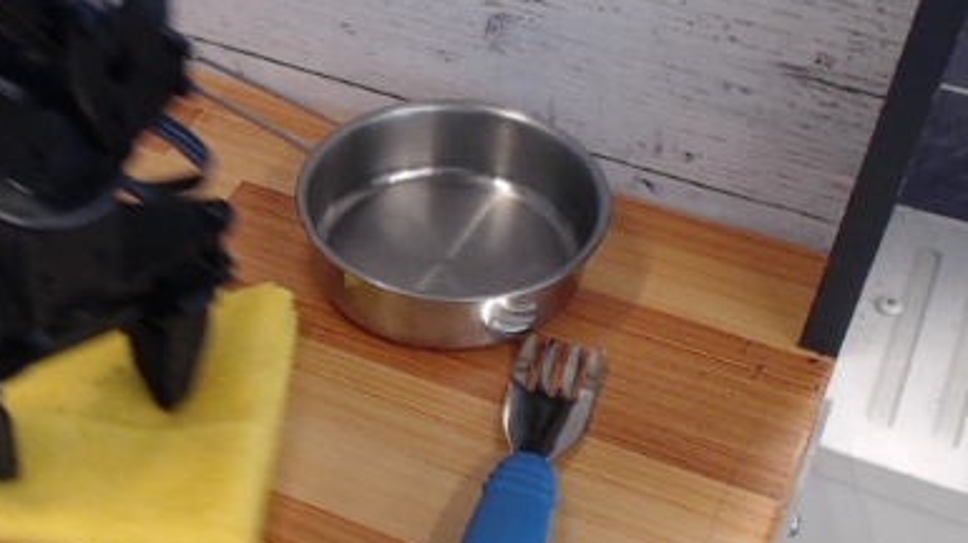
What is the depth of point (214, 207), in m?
0.423
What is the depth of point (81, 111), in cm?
34.7
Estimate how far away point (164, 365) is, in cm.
45.1
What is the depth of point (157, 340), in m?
0.447
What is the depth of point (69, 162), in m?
0.353
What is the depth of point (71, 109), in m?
0.343
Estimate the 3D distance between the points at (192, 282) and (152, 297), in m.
0.013
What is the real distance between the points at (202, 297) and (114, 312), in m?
0.025
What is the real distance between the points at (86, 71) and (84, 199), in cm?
4.6
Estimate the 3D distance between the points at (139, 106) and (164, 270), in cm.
8.0
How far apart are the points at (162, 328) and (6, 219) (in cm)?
8.4
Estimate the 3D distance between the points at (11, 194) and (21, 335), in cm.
6.3
